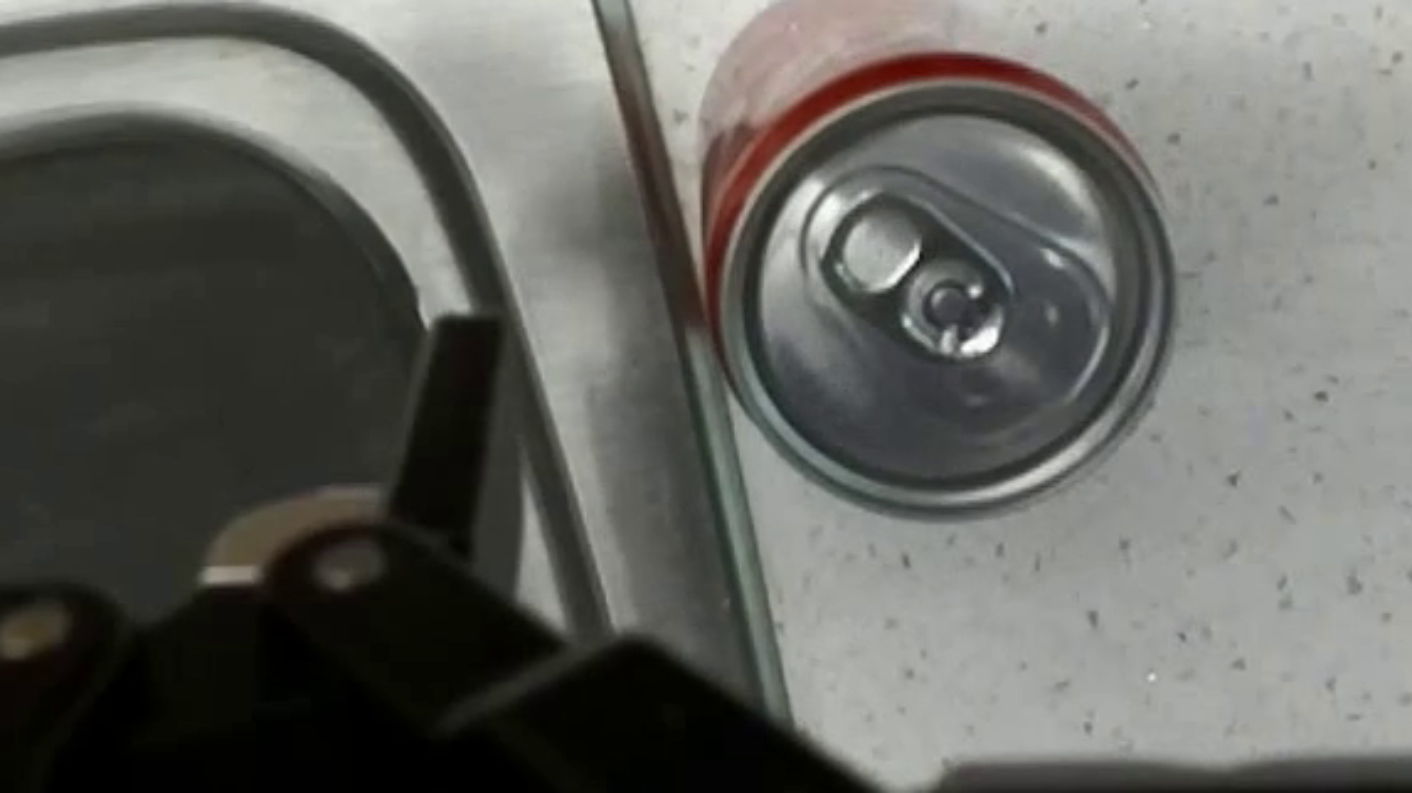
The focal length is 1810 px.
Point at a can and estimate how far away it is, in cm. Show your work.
Location: (935, 247)
Opposite edges: (702, 252), (1165, 236)
Size in pixels = √((1165 − 702)² + (252 − 236)²) = 463 px
Actual size ≈ 5.4 cm
Distance = focal length × actual size ÷ size in pixels = 1810 × 5.4 ÷ 463 = 21.1 cm
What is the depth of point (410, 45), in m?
0.306
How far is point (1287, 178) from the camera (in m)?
0.315
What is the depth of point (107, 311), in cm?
45.0
